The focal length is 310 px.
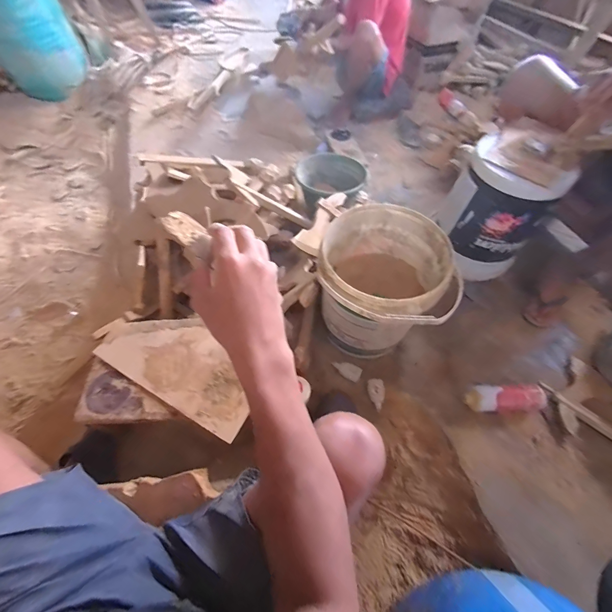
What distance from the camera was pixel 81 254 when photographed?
3.896 ft

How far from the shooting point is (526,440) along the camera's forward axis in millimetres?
799

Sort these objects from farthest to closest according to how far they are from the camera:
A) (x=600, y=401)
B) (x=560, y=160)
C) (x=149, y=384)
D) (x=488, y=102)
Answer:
1. (x=488, y=102)
2. (x=600, y=401)
3. (x=560, y=160)
4. (x=149, y=384)

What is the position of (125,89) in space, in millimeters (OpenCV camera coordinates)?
(-1011, -1215, 1740)

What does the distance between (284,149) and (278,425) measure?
1453 millimetres

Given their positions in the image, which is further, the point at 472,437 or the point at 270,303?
the point at 472,437

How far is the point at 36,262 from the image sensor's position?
3.814ft

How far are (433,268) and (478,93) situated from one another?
62.23 inches

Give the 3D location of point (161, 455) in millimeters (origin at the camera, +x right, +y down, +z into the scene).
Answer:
(-373, 388, 803)

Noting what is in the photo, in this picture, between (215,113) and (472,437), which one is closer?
(472,437)

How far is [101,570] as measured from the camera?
1.395ft

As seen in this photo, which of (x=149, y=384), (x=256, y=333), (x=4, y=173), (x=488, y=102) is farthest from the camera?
(x=488, y=102)

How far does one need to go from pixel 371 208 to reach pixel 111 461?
36.20 inches

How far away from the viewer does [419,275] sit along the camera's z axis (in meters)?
0.830

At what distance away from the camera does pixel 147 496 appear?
56.0cm

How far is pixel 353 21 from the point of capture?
1277 millimetres

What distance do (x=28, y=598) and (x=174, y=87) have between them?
2196mm

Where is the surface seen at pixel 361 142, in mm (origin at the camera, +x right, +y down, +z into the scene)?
(271, -800, 1518)

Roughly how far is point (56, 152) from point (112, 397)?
163.0cm

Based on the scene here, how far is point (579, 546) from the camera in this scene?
2.207 feet

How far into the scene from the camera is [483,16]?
1.556 m

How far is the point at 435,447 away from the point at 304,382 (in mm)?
414
